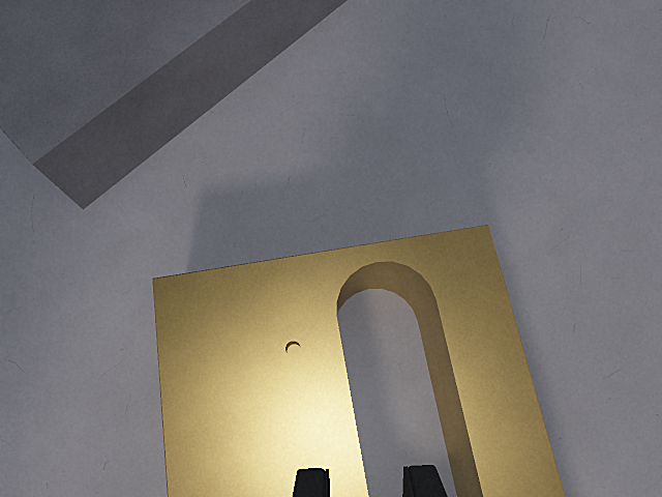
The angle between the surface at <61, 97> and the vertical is 90 degrees.
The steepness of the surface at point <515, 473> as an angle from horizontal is 0 degrees.
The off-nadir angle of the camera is 18 degrees.
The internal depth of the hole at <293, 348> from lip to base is 1 centimetre.
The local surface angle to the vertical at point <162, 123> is 0 degrees.
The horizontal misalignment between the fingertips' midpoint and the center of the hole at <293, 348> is 5 centimetres.
